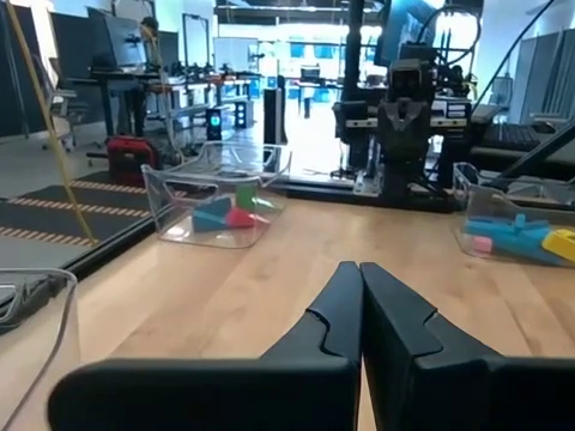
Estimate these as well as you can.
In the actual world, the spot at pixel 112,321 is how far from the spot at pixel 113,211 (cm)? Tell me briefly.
Roughly 304.1 cm.
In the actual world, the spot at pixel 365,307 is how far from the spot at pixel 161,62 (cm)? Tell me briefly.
Roughly 472.2 cm.
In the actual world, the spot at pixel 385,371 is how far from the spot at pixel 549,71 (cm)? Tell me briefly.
Roughly 438.4 cm.
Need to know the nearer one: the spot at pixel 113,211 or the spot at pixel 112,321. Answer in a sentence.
The spot at pixel 112,321 is nearer.
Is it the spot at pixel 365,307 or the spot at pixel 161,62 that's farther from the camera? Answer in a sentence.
The spot at pixel 161,62 is the more distant one.
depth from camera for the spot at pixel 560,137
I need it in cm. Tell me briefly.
Estimated at 68.5 cm.
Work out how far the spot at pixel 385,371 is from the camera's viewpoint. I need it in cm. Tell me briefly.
7.4 cm from the camera.
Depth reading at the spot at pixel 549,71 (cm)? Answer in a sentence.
I'd say 344.1 cm.
